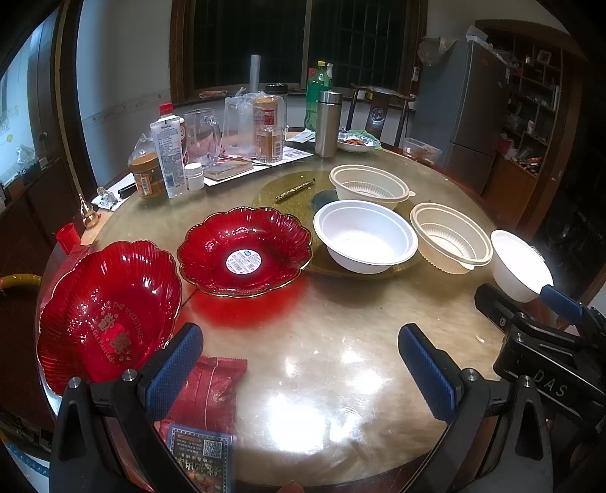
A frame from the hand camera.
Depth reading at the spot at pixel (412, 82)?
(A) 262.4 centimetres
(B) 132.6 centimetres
B
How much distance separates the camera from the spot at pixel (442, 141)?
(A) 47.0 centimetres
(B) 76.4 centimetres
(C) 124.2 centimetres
C
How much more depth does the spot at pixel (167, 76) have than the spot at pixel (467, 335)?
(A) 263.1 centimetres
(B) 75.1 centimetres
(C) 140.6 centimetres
B
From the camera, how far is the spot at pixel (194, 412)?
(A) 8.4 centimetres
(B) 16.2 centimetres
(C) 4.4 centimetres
B
